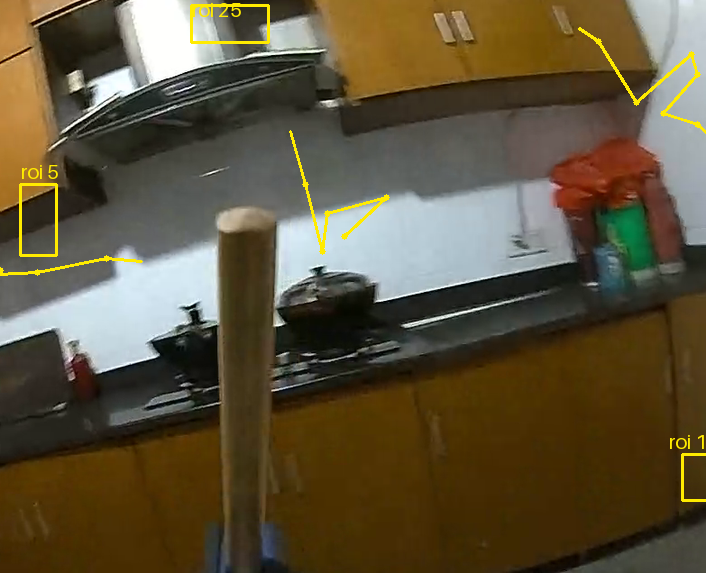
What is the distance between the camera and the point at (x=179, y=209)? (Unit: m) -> 1.91 meters
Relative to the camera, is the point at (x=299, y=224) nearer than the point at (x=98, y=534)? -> no
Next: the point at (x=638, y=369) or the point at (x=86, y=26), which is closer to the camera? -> the point at (x=638, y=369)
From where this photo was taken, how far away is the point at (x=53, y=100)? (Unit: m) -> 1.57 meters
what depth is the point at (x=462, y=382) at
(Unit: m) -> 1.40 meters
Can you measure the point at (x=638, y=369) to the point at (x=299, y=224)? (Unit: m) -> 1.20 meters
